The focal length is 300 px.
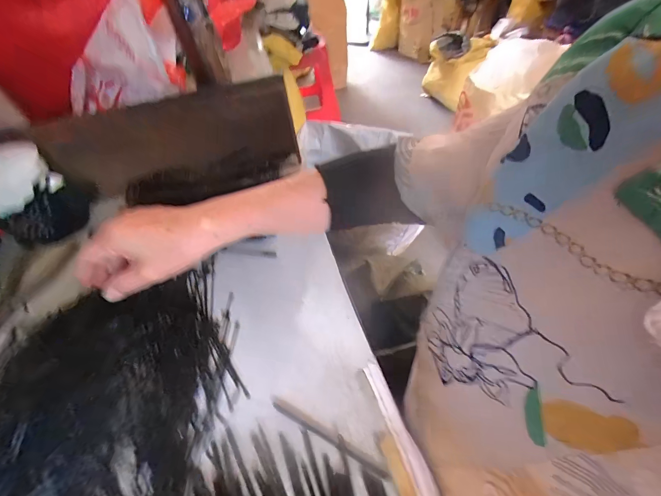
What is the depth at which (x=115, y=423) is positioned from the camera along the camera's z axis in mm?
245

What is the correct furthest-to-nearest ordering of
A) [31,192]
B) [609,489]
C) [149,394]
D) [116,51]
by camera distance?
1. [116,51]
2. [31,192]
3. [149,394]
4. [609,489]

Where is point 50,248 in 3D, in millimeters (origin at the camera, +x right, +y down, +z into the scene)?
(-353, 1, 377)

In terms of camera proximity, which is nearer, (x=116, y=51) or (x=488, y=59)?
(x=116, y=51)

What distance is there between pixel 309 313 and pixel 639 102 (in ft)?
0.88

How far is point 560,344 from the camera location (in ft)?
0.56

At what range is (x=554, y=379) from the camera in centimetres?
17.7

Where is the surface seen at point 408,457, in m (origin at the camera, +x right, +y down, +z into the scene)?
(0.056, 0.150, 0.215)

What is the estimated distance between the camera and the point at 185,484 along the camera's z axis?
21.9 cm

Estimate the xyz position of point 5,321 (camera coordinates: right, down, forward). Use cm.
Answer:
(-35.2, 7.9, 32.5)

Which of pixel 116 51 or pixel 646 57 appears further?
pixel 116 51

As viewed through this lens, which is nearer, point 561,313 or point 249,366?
point 561,313

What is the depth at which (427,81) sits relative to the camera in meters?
1.95

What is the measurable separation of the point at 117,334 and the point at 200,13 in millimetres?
499

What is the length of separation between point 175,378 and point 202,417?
0.05m

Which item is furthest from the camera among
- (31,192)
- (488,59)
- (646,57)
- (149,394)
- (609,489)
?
(488,59)

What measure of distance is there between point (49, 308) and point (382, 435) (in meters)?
0.36

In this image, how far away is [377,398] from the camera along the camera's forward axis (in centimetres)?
24.5

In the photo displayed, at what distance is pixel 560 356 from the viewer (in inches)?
6.77

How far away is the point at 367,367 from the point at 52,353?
0.972 ft

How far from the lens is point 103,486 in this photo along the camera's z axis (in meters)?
0.22

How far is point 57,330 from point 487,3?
2.57 meters

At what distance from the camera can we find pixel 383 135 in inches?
25.54
